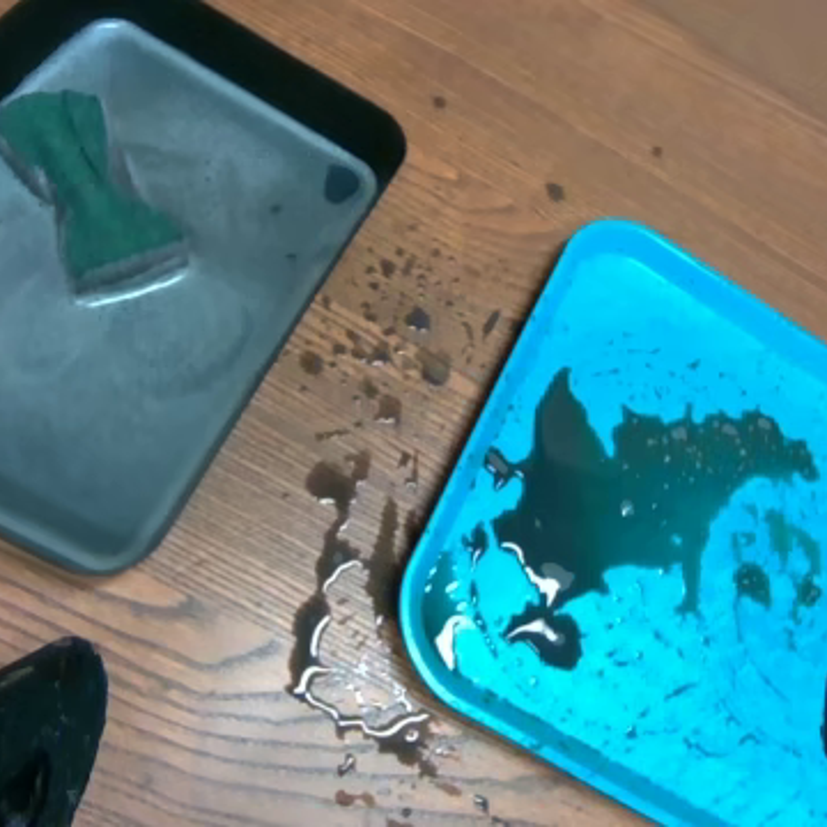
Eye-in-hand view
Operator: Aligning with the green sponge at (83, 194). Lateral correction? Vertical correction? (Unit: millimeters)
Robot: left 178 mm, up 12 mm
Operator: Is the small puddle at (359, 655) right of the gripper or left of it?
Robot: left
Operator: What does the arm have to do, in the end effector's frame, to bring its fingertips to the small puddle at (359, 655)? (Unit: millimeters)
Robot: left 45 mm, down 165 mm, forward 176 mm
